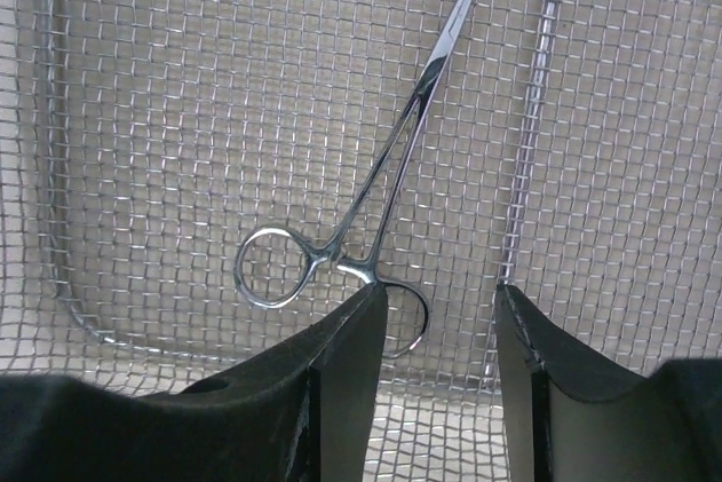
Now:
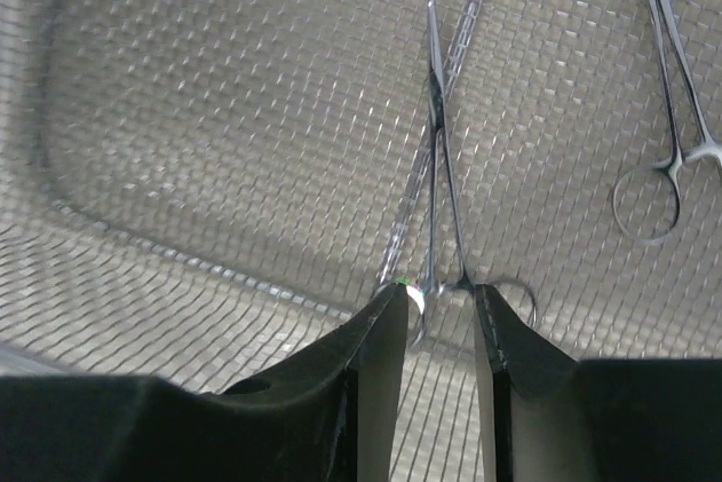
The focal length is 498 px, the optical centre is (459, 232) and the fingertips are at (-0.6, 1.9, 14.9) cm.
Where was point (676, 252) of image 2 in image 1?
out of view
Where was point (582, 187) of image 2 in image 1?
[698, 197]
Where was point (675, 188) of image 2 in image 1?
out of view
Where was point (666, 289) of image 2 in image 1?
out of view
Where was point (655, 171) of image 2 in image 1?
out of view
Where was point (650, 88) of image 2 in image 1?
out of view
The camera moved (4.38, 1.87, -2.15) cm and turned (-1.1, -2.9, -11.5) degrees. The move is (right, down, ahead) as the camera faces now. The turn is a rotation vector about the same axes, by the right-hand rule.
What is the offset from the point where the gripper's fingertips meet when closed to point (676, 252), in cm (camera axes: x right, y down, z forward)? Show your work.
In image 1: out of view, so can't triangulate
Depth ≈ 18.4 cm
Right of the camera = (x − centre x) × depth / focal length = (676 − 459) × 18.4 / 498 = 8.0 cm
Down from the camera = (y − centre y) × depth / focal length = (252 − 232) × 18.4 / 498 = 0.7 cm
Offset = (right, down, depth) − fingertips = (8.0, 0.7, 18.4) − (-0.6, 1.9, 14.9) = (8.6, -1.2, 3.5) cm
Between the fingers? no
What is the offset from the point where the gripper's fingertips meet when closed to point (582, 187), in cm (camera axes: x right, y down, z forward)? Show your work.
In image 1: (698, 197)
Lens distortion: small
Corrected for the turn = (698, 197) rotated by (1.1, 2.9, 11.5) degrees = (733, 239)
Parallax in x = 733 − 582 = 151 px
Pixels from centre = 733 − 459 = 274 px
Depth = (focal length × move right − pixels from centre × move ahead) / parallax = (498 × 4.38 − 274 × (-2.15)) / 151 = (2181.24 − (-589.1)) / 151 = 2770.34 / 151 = 18.3 cm
Right of the camera = (x − centre x) × depth / focal length = (582 − 459) × 18.3 / 498 = 4.5 cm
Down from the camera = (y − centre y) × depth / focal length = (187 − 232) × 18.3 / 498 = -1.7 cm
Offset = (right, down, depth) − fingertips = (4.5, -1.7, 18.3) − (-0.6, 1.9, 14.9) = (5.1, -3.6, 3.4) cm
Between the fingers? no
